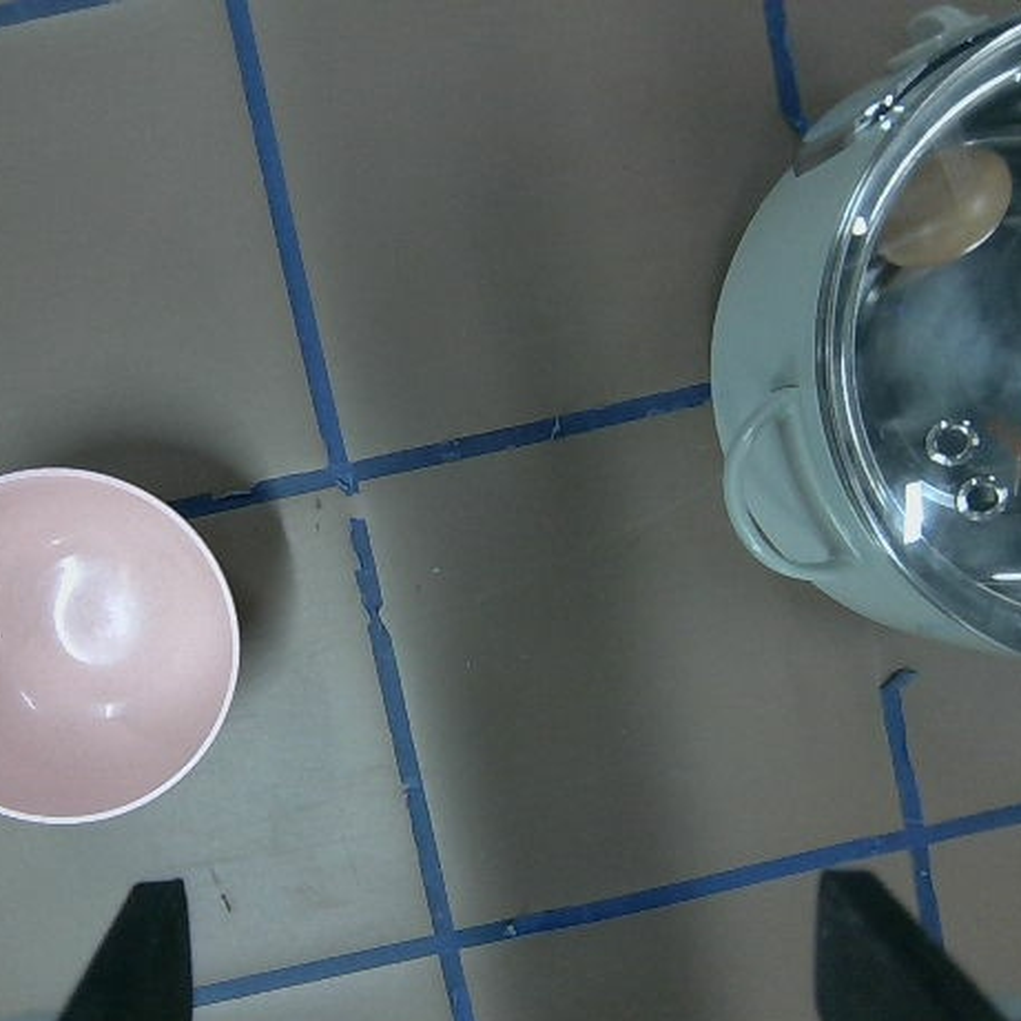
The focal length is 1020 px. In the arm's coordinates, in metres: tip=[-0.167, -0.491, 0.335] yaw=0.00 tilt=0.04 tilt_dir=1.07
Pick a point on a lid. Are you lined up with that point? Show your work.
Lid: pixel (968, 337)
Going straight down, the gripper lands at: (430, 602)
Error right in the picture ≈ 0.239 m
Error up in the picture ≈ 0.119 m
Picture right, in the arm's axes = (cos(yaw), sin(yaw)) = (cos(0.00), sin(0.00)) = (1.000, 0.000)
Picture up, in the arm's axes = (-sin(yaw), cos(yaw)) = (0.000, 1.000)
Move = error right × picture right + error up × picture up = 0.239 × (1.000, 0.000) + 0.119 × (0.000, 1.000) = (0.239, 0.119) m
Target = tip + move = (-0.167, -0.491) + (0.239, 0.119) = (0.072, -0.372) m
Distance to move = √(0.239² + 0.119²) = 0.267 m
Lined up (within 0.02 m)? 0.267 ≥ 0.02, so no
